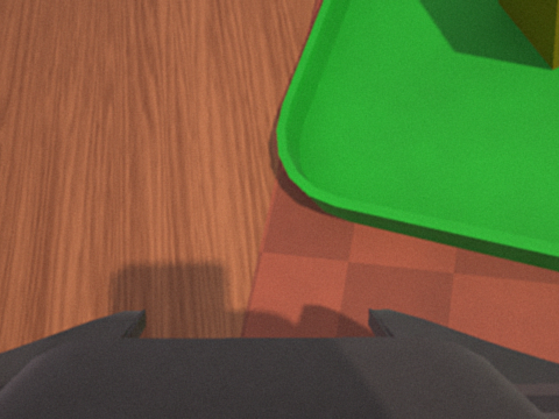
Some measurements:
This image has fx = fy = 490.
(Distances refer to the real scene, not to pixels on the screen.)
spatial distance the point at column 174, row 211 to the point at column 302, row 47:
12.1 centimetres.
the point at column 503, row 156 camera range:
21.2 centimetres.
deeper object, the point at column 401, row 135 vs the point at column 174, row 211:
The point at column 174, row 211.
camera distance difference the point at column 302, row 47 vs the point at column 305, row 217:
4.0 centimetres.
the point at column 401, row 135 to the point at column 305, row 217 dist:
6.0 centimetres.
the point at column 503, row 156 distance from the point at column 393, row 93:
6.2 centimetres.
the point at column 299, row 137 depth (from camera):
25.9 centimetres.
